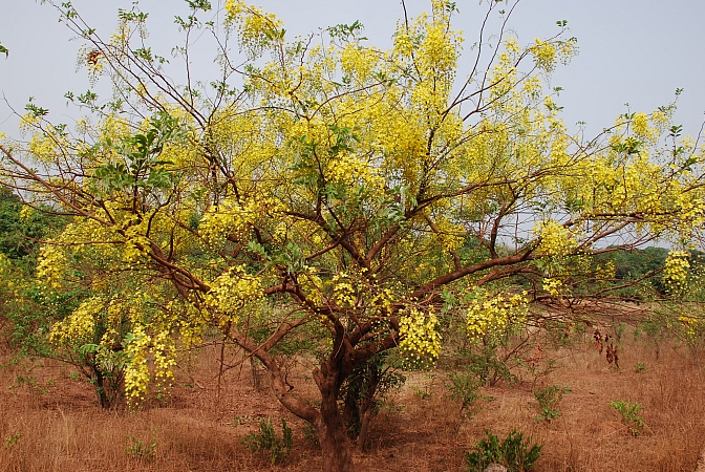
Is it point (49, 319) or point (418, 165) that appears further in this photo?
point (49, 319)

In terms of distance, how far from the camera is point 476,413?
9287mm

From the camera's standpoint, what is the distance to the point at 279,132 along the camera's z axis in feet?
18.2

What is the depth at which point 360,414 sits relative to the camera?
8.22 m

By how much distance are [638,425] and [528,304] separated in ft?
16.7

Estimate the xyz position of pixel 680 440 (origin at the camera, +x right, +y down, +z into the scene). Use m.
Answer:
(4.22, 2.62, 7.04)

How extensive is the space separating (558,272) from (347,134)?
2286 millimetres

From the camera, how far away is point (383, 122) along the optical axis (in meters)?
4.89

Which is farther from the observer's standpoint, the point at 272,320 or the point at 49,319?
the point at 49,319

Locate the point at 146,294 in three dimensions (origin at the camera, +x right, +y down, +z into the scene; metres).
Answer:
(-2.08, 0.59, 5.48)

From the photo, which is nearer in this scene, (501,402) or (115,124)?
(115,124)

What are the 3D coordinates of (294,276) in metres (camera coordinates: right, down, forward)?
(-0.45, 0.31, 4.23)

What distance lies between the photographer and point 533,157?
5.47 m

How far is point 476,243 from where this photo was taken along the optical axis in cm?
694

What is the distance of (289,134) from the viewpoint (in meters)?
5.04

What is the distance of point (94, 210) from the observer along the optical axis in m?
4.72

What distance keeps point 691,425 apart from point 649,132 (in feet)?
15.5

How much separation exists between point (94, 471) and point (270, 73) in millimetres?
4987

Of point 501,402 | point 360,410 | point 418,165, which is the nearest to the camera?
point 418,165

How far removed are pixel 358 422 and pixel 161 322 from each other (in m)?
4.13

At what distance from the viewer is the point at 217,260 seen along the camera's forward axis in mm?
5535

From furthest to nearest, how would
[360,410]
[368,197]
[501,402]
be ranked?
[501,402] → [360,410] → [368,197]

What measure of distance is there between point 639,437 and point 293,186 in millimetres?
6660
